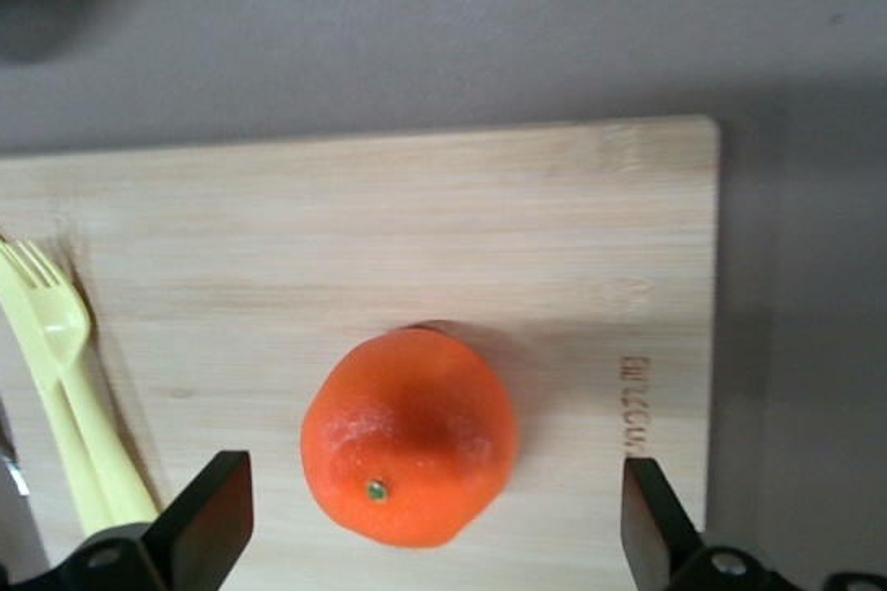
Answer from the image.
the yellow fork camera depth ... 27.4 cm
the orange measured width ... 7.4 cm
the orange range from camera ... 19.7 cm
